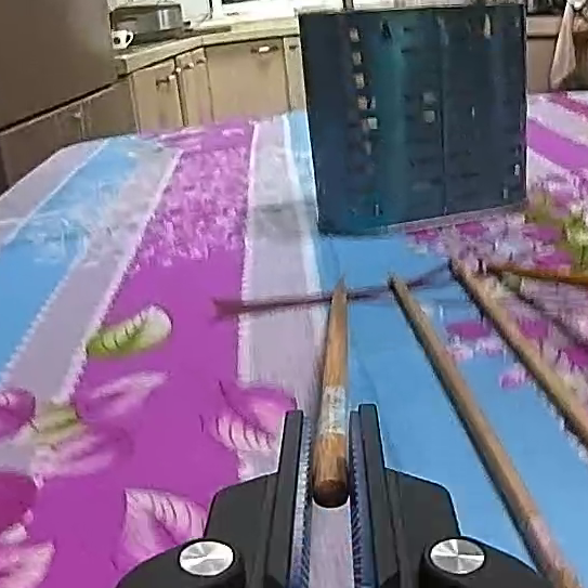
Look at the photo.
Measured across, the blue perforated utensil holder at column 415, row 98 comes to 140 mm.
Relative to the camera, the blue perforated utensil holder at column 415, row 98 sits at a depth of 391 mm.
